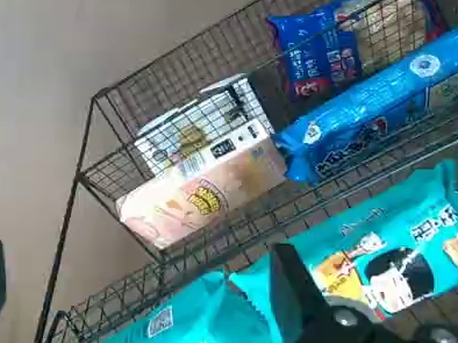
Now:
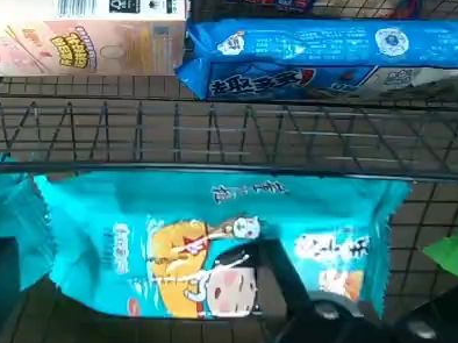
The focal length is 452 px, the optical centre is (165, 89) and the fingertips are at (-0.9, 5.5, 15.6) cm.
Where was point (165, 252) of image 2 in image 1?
[329, 281]
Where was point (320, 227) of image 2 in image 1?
[415, 216]
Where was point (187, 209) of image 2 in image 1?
[327, 248]
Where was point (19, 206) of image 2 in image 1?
[231, 303]
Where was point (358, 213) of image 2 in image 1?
[429, 193]
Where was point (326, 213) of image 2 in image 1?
[411, 205]
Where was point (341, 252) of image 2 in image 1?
[440, 225]
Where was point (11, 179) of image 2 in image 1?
[215, 283]
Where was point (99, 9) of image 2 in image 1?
[208, 161]
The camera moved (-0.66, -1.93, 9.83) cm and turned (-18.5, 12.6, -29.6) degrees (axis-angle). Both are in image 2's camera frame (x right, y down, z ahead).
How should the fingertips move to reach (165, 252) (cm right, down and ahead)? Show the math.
In image 1: (329, 281)
Lens distortion: small
Corrected for the turn = (329, 281) rotated by (18.5, -12.6, 29.6) degrees = (151, 151)
Disparity in y = 151 - 252 = -101 px
Pixels from centre = 151 - 89 = 62 px
Depth = (focal length · move down - pixels from centre · move ahead) / disparity = (452 · (-1.93) - 62 · 9.83) / (-101) = (-872.36 - 609.46) / (-101) = -1481.82 / (-101) = 14.7 cm
Right of the camera = (x - centre x) · depth / focal length = (165 - 165) · 14.7 / 452 = 0.0 cm
Down from the camera = (y - centre y) · depth / focal length = (252 - 89) · 14.7 / 452 = 5.3 cm
Offset = (right, down, depth) - fingertips = (0.0, 5.3, 14.7) - (-0.9, 5.5, 15.6) = (0.9, -0.2, -0.9) cm
Would the fingertips close on that exact spot? yes
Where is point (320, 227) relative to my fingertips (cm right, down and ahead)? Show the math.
In image 1: (415, 216)
Lens distortion: small
Corrected for the turn = (415, 216) rotated by (18.5, -12.6, 29.6) degrees = (243, 137)
Disparity in y = 137 - 227 = -90 px
Pixels from centre = 137 - 89 = 48 px
Depth = (focal length · move down - pixels from centre · move ahead) / disparity = (452 · (-1.93) - 48 · 9.83) / (-90) = (-872.36 - 471.84) / (-90) = -1344.2 / (-90) = 14.9 cm
Right of the camera = (x - centre x) · depth / focal length = (320 - 165) · 14.9 / 452 = 5.1 cm
Down from the camera = (y - centre y) · depth / focal length = (227 - 89) · 14.9 / 452 = 4.5 cm
Offset = (right, down, depth) - fingertips = (5.1, 4.5, 14.9) - (-0.9, 5.5, 15.6) = (6.0, -1.0, -0.7) cm
Would the fingertips close on that exact spot? no
